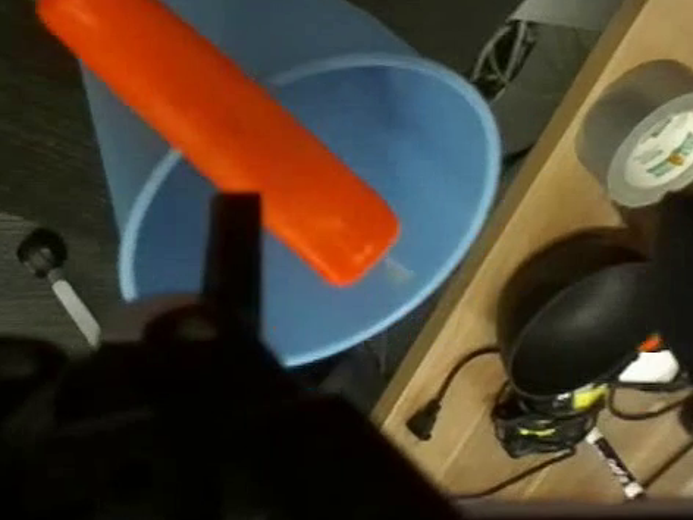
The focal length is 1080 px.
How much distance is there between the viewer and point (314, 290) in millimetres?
279

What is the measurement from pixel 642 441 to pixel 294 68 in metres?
1.215

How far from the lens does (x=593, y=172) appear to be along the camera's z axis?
899 millimetres

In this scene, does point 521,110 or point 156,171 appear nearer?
point 156,171

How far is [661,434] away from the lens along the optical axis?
1.352 meters

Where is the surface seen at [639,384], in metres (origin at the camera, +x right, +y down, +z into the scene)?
(0.317, 0.134, 1.193)

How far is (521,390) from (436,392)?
10.3 centimetres

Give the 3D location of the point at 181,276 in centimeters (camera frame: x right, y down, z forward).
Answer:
(-4.1, 0.4, 26.3)

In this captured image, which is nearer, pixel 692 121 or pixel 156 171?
pixel 156 171

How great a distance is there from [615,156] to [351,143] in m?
0.631

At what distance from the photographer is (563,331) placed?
1018 millimetres

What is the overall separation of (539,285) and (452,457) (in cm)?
27.4

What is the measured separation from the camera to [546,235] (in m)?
0.968

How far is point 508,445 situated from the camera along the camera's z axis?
113.5cm

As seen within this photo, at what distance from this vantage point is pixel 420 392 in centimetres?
106.1

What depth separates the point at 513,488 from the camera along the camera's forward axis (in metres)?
1.273

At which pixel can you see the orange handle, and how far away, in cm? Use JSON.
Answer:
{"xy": [220, 115], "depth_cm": 19.7}

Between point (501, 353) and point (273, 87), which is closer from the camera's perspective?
point (273, 87)
